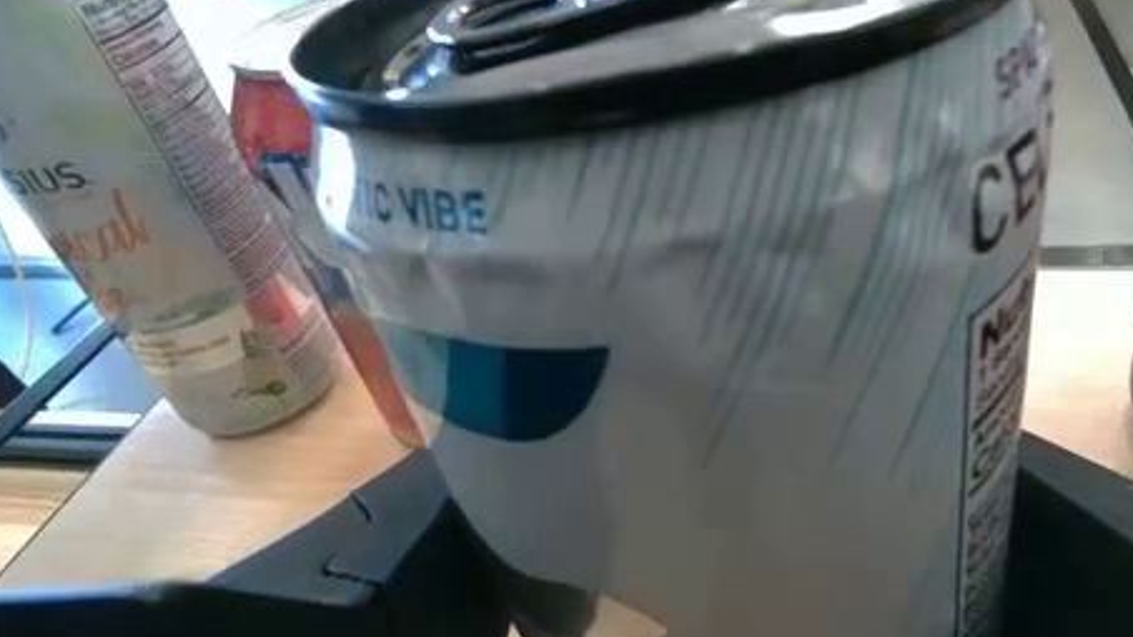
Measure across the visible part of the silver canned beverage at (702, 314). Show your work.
Real span ≈ 5.3 cm
Opposite edges: (369, 314), (1031, 314)
Span in the image = 1031 − 369 = 662 px
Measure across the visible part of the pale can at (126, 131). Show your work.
Real span ≈ 5.5 cm
Opposite edges: (26, 209), (202, 73)
Span in the image = √((202 − 26)² + (209 − 73)²) = 222 px
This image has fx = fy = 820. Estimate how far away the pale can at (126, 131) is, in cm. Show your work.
Distance from the camera = focal length × real span ÷ span in the image = 820 × 5.5 ÷ 222 = 20.3 cm
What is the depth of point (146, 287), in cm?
21.9
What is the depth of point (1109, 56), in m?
2.57
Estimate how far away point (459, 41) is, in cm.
6.7
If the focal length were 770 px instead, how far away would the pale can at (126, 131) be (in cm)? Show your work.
Distance from the camera = focal length × real span ÷ span in the image = 770 × 5.5 ÷ 222 = 19.1 cm
